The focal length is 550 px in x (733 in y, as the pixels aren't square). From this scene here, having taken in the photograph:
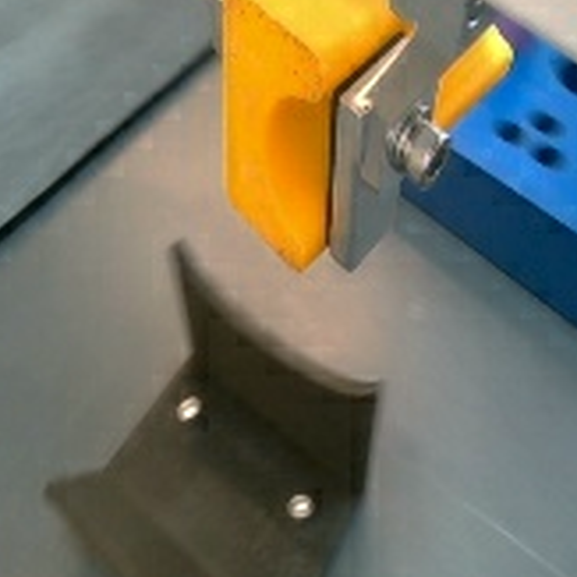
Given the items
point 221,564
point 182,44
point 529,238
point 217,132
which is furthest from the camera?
point 182,44

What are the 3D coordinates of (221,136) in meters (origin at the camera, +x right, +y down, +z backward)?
(-0.056, -0.096, -0.462)

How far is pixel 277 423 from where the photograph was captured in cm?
30.4

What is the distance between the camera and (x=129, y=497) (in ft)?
0.939

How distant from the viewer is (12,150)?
15.68 inches

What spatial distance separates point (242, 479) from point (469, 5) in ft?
0.765

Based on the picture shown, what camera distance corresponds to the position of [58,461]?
30.5cm

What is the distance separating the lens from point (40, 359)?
0.340 metres

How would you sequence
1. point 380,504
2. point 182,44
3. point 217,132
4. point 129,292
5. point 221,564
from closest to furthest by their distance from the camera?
point 221,564 < point 380,504 < point 129,292 < point 217,132 < point 182,44

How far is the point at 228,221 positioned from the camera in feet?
1.317

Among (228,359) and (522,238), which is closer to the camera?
(228,359)

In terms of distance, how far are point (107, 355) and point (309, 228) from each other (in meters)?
0.242

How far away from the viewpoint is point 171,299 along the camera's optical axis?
0.364m

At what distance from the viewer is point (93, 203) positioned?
41.3 centimetres

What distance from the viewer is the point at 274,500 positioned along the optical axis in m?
0.285

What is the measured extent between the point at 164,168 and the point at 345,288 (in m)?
0.166

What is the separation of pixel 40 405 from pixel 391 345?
212mm

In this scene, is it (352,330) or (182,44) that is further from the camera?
(182,44)

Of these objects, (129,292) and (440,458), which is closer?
(440,458)

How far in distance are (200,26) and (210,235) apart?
7.42 inches

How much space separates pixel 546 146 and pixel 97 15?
13.85 inches

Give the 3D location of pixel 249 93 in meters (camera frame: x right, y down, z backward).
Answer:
(-0.009, -0.033, -0.125)

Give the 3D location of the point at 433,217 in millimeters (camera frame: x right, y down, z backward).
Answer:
(104, -38, -397)
